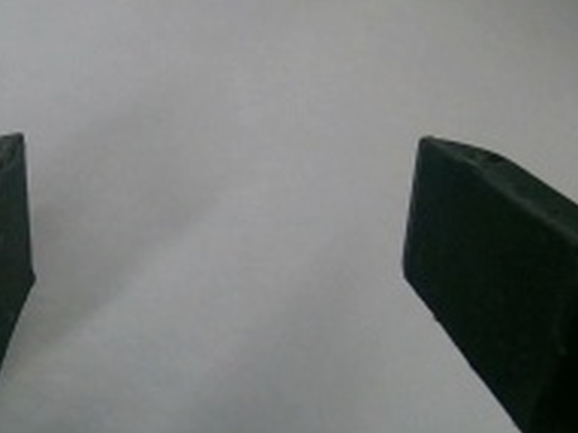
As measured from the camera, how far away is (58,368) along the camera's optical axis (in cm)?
11.9

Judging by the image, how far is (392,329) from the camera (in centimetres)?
16.8

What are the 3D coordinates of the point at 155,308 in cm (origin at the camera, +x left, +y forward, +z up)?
(2.8, 13.4, -1.9)

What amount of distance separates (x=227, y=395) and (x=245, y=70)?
79 mm

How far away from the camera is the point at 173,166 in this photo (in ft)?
0.48

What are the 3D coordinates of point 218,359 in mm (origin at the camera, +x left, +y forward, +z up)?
(15, 139, -30)

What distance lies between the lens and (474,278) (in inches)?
3.76

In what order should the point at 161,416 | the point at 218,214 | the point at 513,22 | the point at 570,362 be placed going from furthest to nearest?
the point at 513,22 > the point at 218,214 > the point at 161,416 > the point at 570,362

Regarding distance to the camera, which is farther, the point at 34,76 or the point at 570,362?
the point at 34,76

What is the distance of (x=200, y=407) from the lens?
0.439 ft

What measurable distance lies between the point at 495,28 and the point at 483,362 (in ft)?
0.54

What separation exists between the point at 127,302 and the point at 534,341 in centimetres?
7.7

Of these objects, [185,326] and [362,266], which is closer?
[185,326]

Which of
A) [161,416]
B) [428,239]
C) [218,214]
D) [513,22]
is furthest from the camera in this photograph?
[513,22]

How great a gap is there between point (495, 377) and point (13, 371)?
0.261 feet

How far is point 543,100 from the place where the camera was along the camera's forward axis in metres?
0.23

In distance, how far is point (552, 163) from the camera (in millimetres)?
224

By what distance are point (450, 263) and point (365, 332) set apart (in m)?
0.07

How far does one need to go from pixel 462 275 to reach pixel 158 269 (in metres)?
0.06

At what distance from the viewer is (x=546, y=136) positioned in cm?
22.8

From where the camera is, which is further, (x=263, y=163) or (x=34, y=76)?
(x=263, y=163)

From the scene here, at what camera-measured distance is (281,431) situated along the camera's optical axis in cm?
14.3

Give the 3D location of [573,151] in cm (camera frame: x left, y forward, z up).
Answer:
(-9.0, 23.4, 2.2)
